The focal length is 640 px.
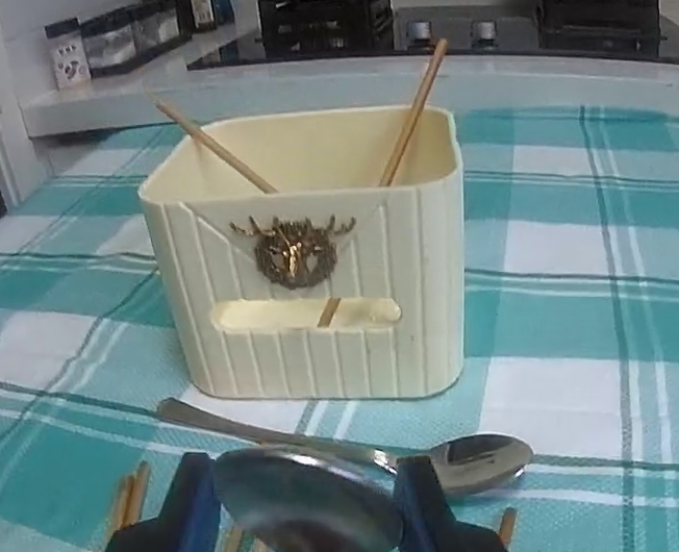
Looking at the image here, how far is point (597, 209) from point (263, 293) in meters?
0.319

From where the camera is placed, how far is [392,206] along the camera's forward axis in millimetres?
278

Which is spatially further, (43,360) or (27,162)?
(27,162)

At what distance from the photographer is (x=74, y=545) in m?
0.268

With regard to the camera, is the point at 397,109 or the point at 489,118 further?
the point at 489,118

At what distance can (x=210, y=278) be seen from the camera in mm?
309

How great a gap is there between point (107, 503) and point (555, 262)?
329mm

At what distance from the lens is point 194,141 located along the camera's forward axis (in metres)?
0.376

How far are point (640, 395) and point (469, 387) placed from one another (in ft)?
0.316

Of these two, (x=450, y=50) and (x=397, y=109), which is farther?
(x=450, y=50)

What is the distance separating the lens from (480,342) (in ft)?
1.224

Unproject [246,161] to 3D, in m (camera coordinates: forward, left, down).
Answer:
(0.399, 0.059, -0.072)

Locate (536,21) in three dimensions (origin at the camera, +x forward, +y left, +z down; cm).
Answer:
(92.1, -31.4, -40.1)

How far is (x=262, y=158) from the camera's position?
0.397m

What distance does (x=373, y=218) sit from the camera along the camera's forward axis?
11.13 inches

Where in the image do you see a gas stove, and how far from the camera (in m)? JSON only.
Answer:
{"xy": [461, 34], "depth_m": 0.840}

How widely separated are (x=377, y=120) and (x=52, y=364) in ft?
0.862

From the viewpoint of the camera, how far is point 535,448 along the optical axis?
0.296 meters
